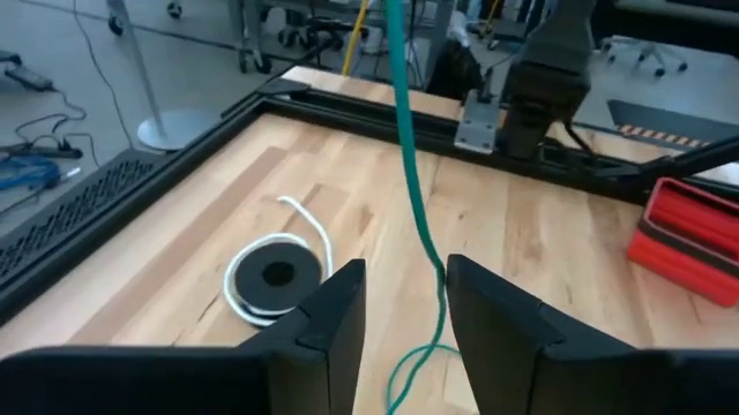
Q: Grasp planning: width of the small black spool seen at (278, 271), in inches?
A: Width-wise, the small black spool seen at (278, 271) comes in at 2.6 in.
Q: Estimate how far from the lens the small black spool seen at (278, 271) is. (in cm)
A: The small black spool seen at (278, 271) appears at a camera distance of 30.4 cm.
